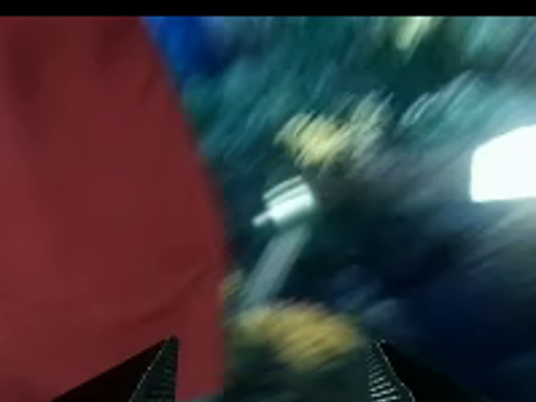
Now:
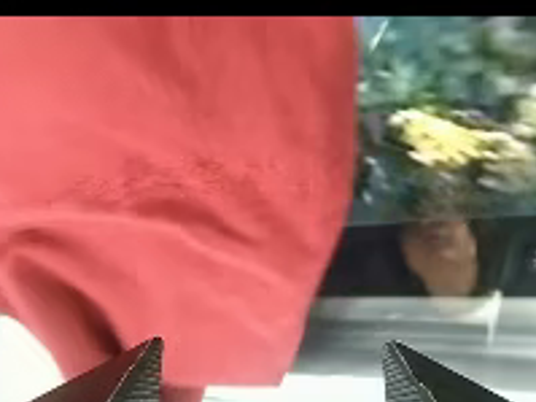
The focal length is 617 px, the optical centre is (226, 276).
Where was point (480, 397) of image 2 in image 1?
on the gripper
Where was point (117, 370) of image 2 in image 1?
on the gripper
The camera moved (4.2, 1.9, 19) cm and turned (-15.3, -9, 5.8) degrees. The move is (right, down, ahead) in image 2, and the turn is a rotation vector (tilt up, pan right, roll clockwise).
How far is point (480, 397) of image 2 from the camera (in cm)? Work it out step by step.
Same point in image 1: it moves with the camera, so can't triangulate
Depth by eye: about 13.4 cm
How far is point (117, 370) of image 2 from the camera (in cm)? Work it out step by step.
Same point in image 1: it moves with the camera, so can't triangulate
Depth by eye: about 14.4 cm
